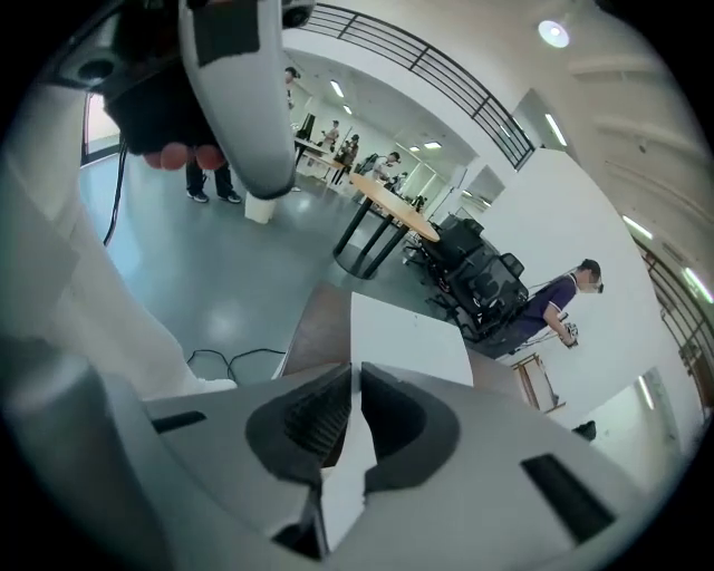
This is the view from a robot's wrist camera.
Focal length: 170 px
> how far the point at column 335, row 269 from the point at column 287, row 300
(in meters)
The point at column 335, row 269 and the point at column 287, row 300 are 0.63 metres apart.
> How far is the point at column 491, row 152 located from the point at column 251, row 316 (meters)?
The point at column 251, row 316 lies at a distance from the point at column 491, row 152 of about 4.72 metres.
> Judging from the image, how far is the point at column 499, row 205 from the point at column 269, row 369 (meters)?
The real-world distance between the point at column 499, row 205 and the point at column 269, row 369 is approximately 4.67 metres.
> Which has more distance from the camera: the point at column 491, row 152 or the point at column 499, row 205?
Of the point at column 499, row 205 and the point at column 491, row 152, the more remote from the camera is the point at column 499, row 205.
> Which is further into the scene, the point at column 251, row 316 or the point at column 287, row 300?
From the camera's viewpoint, the farther of the point at column 251, row 316 and the point at column 287, row 300 is the point at column 287, row 300.
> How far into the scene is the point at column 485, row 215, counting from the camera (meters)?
Along the camera's viewing axis, the point at column 485, row 215 is 3.13 metres out.
